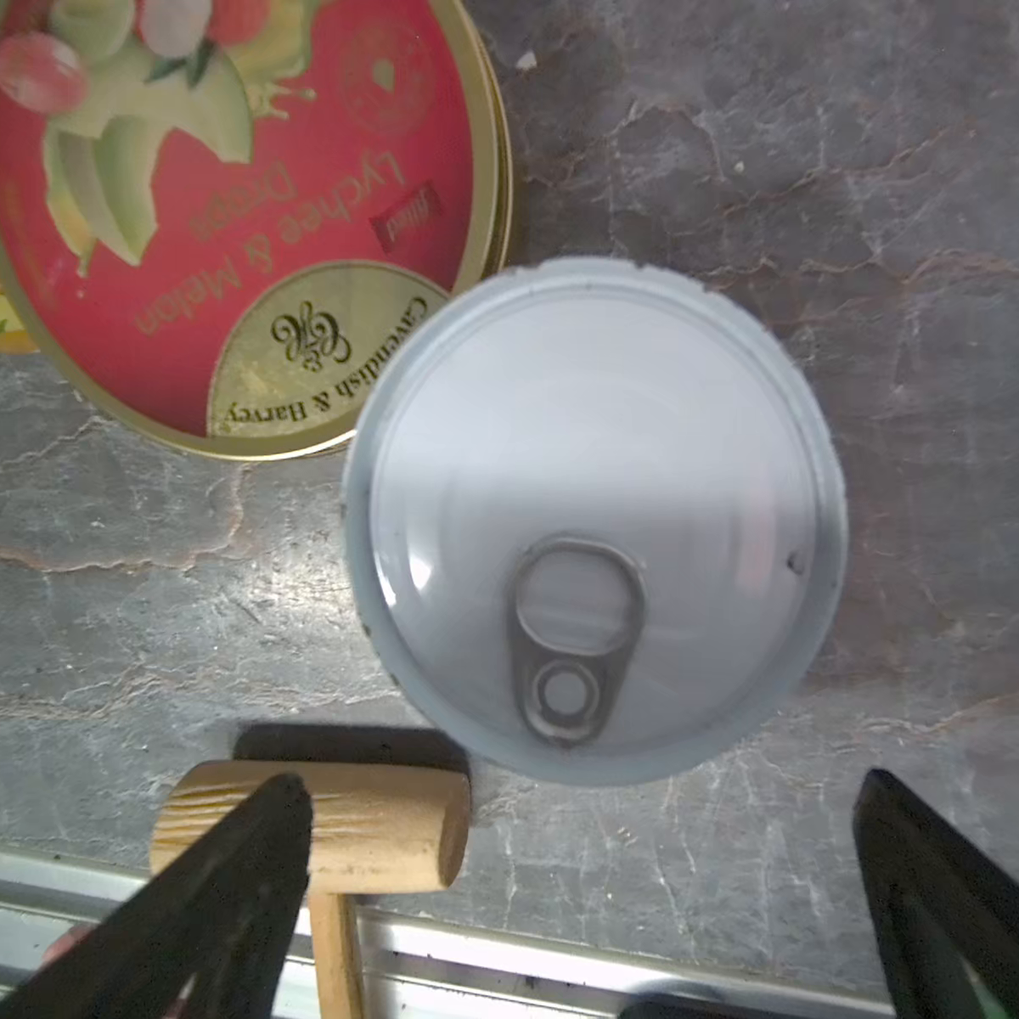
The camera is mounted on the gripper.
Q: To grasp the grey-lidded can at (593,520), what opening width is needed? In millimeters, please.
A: 76 millimeters
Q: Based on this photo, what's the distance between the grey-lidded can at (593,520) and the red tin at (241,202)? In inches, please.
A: 3.3 inches
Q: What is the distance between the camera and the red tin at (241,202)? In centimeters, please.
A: 10.3 centimeters
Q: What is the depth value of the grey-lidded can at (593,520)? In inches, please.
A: 3.4 inches
